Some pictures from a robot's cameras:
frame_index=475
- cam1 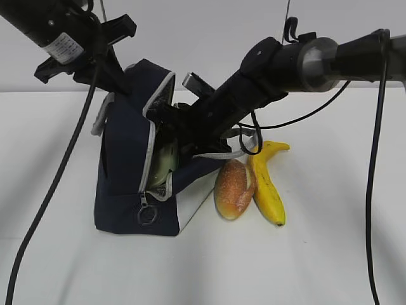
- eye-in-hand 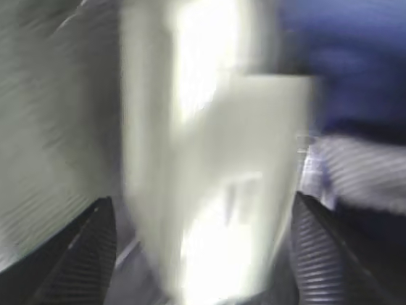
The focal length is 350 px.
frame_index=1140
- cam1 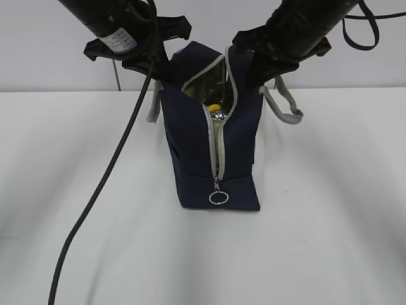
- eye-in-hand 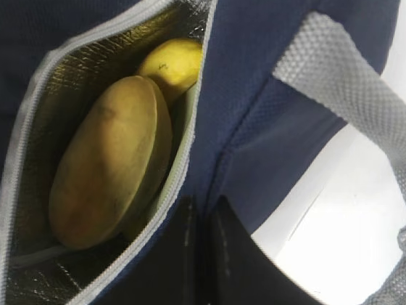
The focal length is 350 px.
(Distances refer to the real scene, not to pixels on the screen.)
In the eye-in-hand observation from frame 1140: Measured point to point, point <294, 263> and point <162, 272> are 10.2 inches apart.
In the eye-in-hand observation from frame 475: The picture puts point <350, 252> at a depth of 3.3 inches.
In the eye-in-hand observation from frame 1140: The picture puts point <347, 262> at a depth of 11.8 inches.
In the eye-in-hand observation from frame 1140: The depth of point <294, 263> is 12.2 inches.
